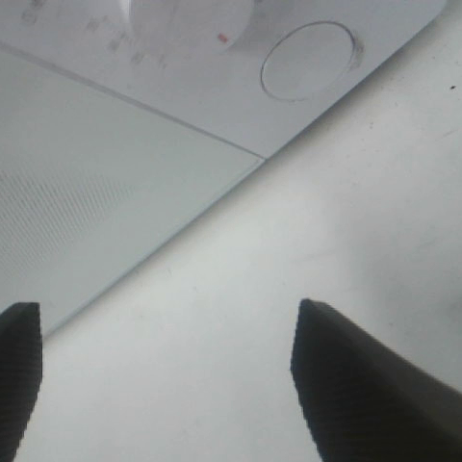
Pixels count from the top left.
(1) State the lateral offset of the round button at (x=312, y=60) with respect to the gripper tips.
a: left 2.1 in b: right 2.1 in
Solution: b
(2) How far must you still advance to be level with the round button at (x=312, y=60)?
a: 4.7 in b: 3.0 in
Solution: b
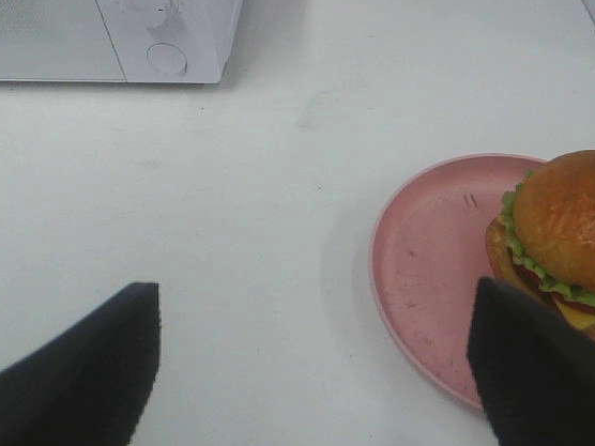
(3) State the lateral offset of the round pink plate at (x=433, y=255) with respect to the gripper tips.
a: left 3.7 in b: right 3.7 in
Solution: b
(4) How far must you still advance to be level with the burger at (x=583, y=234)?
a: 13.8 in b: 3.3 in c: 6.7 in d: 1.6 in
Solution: c
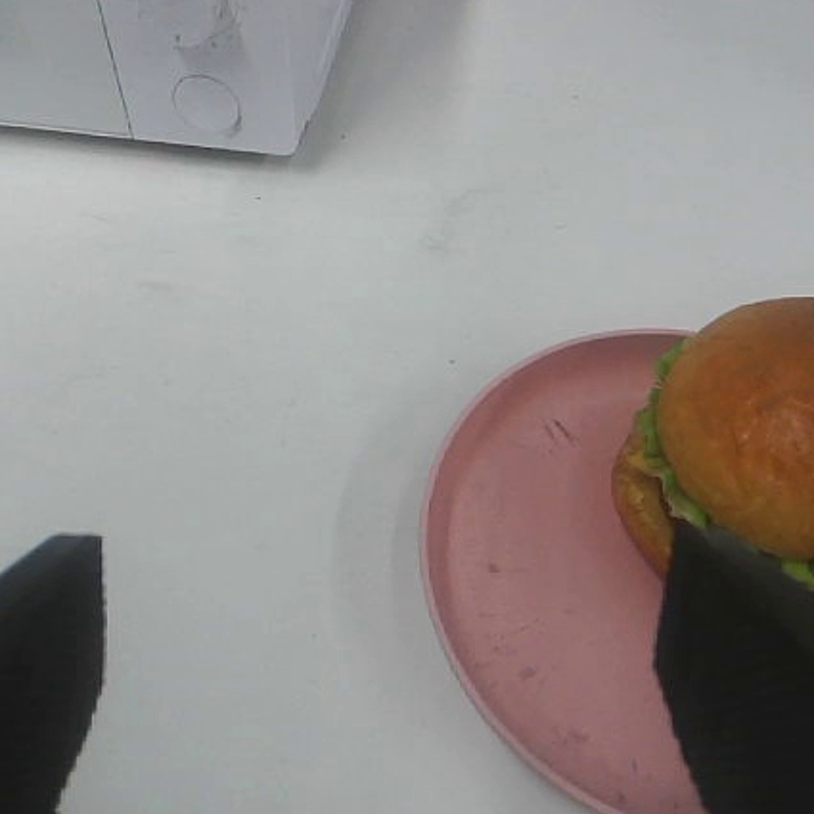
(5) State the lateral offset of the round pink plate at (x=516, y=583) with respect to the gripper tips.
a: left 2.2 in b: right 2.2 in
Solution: b
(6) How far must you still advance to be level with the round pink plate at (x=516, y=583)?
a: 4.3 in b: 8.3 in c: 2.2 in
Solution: b
